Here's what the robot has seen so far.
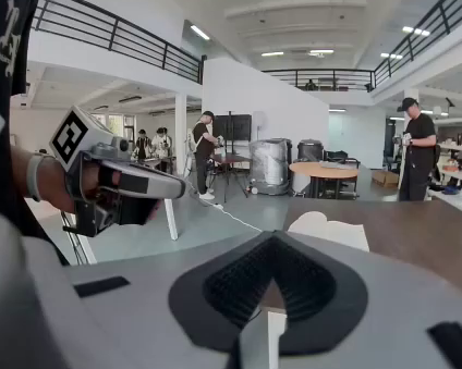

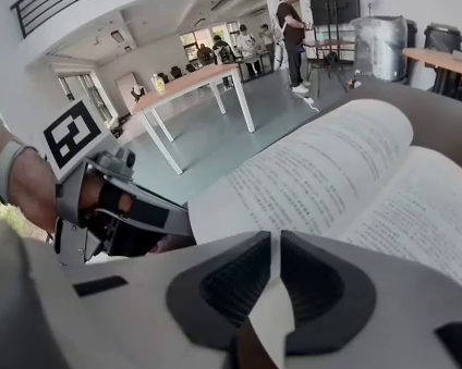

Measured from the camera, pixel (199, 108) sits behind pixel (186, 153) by 3.6 feet.
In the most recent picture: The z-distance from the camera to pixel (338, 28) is 6.2 feet.
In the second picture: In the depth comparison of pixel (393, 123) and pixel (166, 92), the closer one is pixel (393, 123).
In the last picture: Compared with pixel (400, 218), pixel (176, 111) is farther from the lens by 11.2 feet.
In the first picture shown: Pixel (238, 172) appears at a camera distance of 16.3 feet.
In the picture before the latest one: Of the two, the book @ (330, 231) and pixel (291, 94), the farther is pixel (291, 94).
